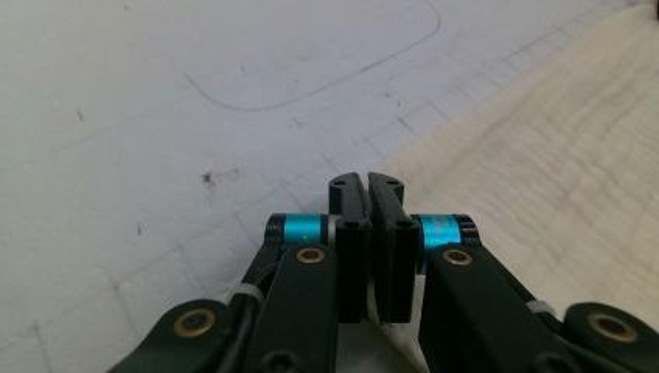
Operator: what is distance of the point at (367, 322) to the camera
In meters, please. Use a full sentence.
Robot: The distance from the camera to the point at (367, 322) is 0.091 m.
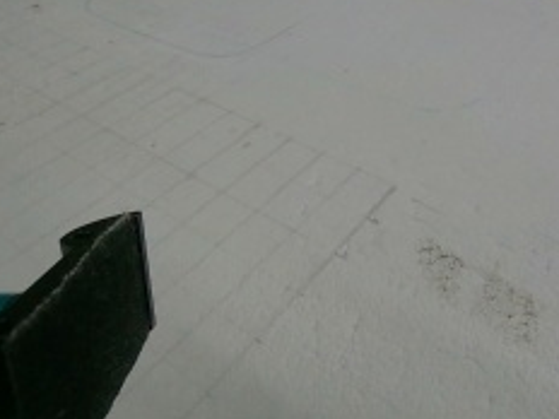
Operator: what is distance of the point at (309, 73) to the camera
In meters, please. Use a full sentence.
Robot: The distance from the camera to the point at (309, 73) is 0.299 m.
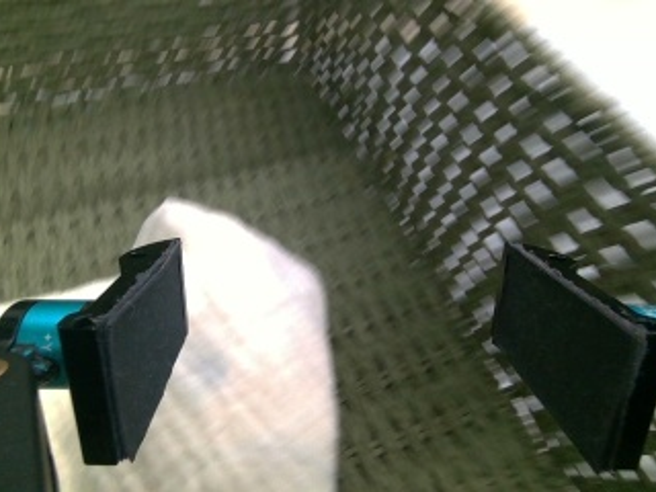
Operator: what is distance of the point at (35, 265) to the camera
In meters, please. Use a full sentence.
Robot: The distance from the camera to the point at (35, 265) is 0.202 m.
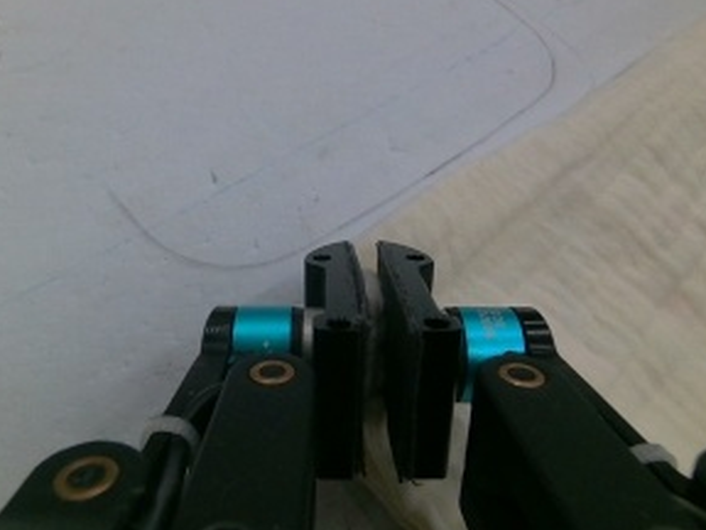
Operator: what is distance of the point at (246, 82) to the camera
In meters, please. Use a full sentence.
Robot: The distance from the camera to the point at (246, 82) is 0.147 m.
